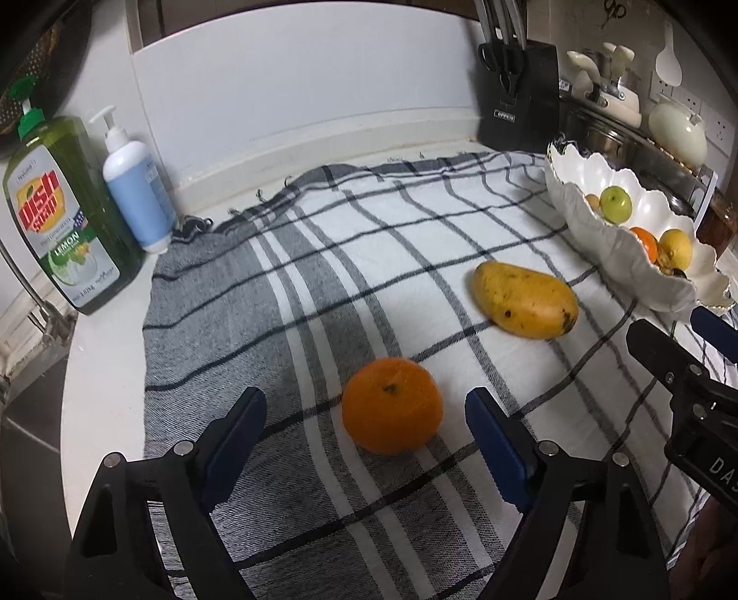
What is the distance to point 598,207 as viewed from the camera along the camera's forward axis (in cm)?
24.8

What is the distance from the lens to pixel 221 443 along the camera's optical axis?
0.236ft

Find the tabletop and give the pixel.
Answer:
[106, 369]

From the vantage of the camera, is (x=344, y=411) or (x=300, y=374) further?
(x=300, y=374)

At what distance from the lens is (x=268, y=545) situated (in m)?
0.099

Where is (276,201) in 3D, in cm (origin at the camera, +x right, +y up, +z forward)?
(-9.5, 12.0, 27.6)

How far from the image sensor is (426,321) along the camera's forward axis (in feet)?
0.599

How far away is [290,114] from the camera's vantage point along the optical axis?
0.296m

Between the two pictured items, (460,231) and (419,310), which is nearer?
(419,310)

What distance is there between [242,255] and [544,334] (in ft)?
0.815

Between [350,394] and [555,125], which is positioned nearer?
[350,394]

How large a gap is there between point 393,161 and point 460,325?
26.9 cm

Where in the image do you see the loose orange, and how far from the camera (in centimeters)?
(392,405), 11.2 centimeters

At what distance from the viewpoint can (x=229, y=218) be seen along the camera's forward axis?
28.6cm

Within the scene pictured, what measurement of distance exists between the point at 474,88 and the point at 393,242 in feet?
1.342

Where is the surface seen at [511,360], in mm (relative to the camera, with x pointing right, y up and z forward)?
(91, -29, 159)

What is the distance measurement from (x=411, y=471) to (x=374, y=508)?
2.7cm

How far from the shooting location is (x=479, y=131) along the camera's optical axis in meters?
0.422

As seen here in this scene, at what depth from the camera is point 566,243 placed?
0.752ft

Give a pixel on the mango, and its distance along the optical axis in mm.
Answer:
(526, 300), 149 mm
